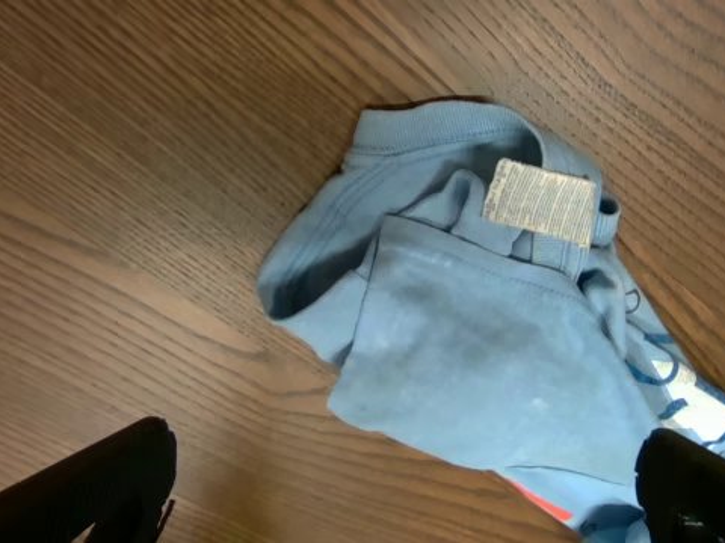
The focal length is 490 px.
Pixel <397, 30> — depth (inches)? The distance between the lens and pixel <397, 30> is 7.7 in.
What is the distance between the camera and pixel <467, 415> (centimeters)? Pixel <467, 415> lies at roughly 23.4 cm from the camera.
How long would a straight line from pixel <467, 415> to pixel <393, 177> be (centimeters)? Straight-line distance, pixel <467, 415> to pixel <393, 177>: 11.9 cm.
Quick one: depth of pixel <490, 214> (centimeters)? The estimated depth of pixel <490, 214> from the camera is 19.9 cm.
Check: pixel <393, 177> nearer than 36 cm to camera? Yes.
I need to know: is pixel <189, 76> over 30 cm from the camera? No.
